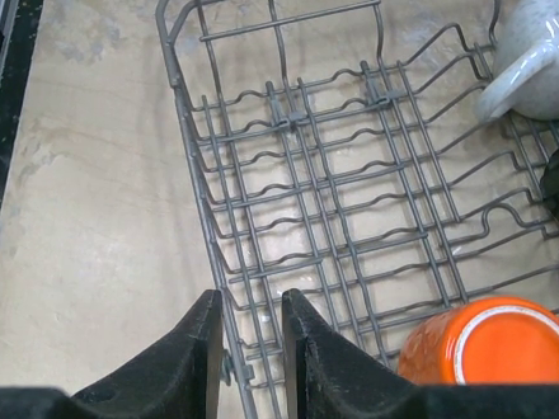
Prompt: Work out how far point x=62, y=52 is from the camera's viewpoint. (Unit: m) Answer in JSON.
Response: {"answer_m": 0.467}

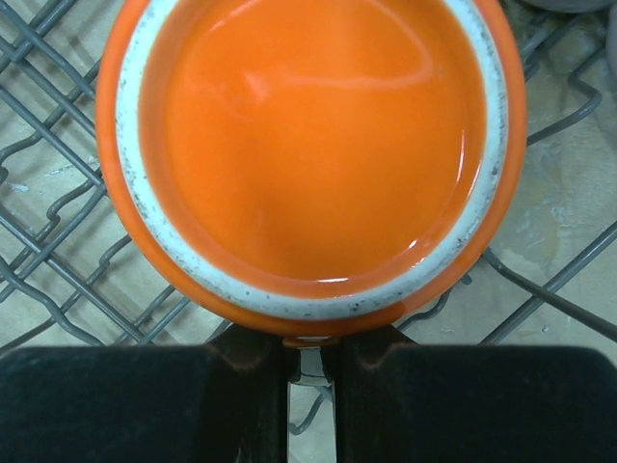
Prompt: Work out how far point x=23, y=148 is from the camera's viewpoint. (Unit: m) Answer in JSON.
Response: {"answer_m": 0.166}

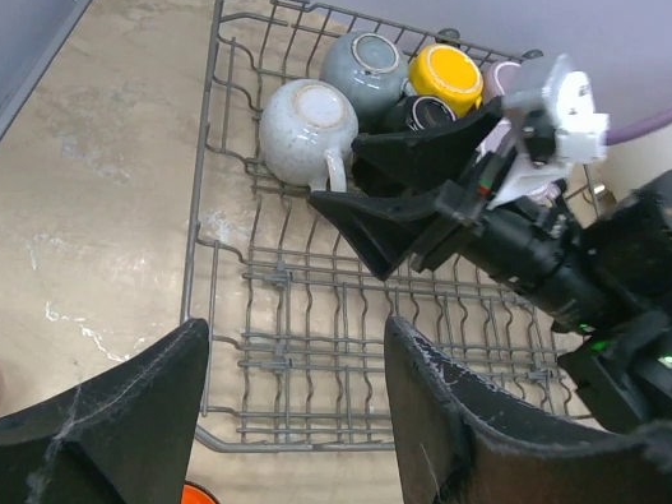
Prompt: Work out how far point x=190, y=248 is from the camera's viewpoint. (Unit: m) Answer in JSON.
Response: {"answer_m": 0.452}

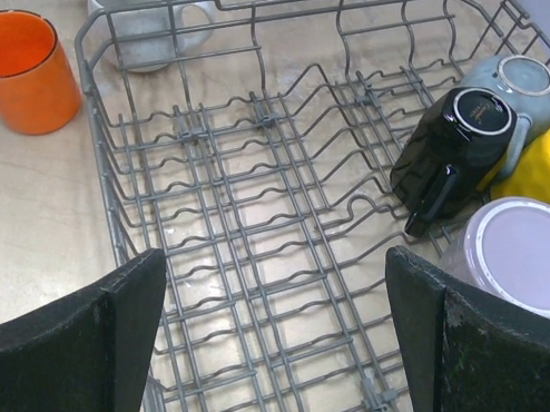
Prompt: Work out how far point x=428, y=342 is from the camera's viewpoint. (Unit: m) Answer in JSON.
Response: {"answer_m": 0.107}

